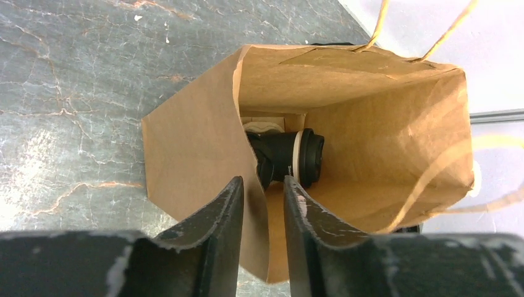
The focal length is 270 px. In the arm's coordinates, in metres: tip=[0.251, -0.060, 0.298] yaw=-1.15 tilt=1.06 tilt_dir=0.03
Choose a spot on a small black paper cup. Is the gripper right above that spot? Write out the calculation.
Small black paper cup: at (290, 162)
Where the gripper would land: (153, 171)
Error right in the picture: about 0.152 m
Error up in the picture: about 0.012 m
Picture right, in the arm's axes = (cos(yaw), sin(yaw)) = (cos(-1.15), sin(-1.15)) = (0.408, -0.913)
Picture up, in the arm's axes = (-sin(yaw), cos(yaw)) = (0.913, 0.408)
Move = error right * picture right + error up * picture up = 0.152 * (0.408, -0.913) + 0.012 * (0.913, 0.408) = (0.073, -0.134) m
New position = tip + move = (0.251, -0.060) + (0.073, -0.134) = (0.324, -0.194) m
Distance to move = sqrt(0.073^2 + (-0.134)^2) = 0.153 m
Lined up (within 0.02 m)? 0.153 >= 0.02, so no
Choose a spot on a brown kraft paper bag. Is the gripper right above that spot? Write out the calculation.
Brown kraft paper bag: at (383, 130)
Where the gripper would land: (153, 171)
Error right in the picture: about 0.231 m
Error up in the picture: about 0.052 m
Picture right, in the arm's axes = (cos(yaw), sin(yaw)) = (cos(-1.15), sin(-1.15)) = (0.408, -0.913)
Picture up, in the arm's axes = (-sin(yaw), cos(yaw)) = (0.913, 0.408)
Move = error right * picture right + error up * picture up = 0.231 * (0.408, -0.913) + 0.052 * (0.913, 0.408) = (0.142, -0.190) m
New position = tip + move = (0.251, -0.060) + (0.142, -0.190) = (0.393, -0.250) m
Distance to move = sqrt(0.142^2 + (-0.190)^2) = 0.237 m
Lined up (within 0.02 m)? 0.237 >= 0.02, so no
